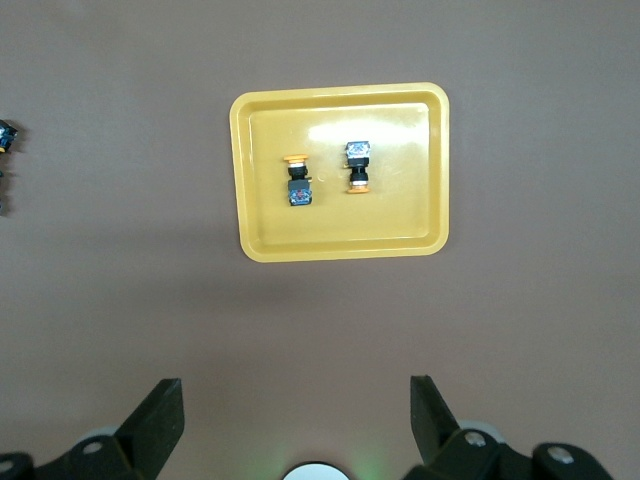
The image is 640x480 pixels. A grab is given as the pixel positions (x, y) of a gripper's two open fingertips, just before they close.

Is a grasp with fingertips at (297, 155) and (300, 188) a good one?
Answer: No

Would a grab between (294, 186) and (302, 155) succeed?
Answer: No

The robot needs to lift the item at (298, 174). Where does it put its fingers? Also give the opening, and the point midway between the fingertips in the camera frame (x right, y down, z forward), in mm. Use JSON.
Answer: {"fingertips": [[282, 182], [316, 179]], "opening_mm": 54, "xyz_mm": [-37, -98, 622]}

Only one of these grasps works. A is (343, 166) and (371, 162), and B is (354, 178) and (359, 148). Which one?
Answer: A

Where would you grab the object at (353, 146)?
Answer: [[340, 167], [373, 167]]

